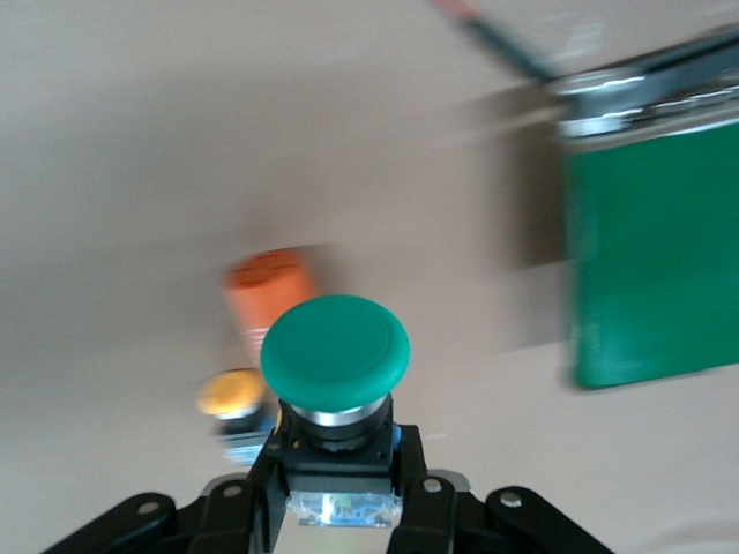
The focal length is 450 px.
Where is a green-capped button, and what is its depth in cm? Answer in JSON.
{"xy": [337, 352], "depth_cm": 11.2}
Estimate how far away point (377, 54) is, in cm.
22.9
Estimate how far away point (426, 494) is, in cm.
11.2
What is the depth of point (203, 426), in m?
0.375
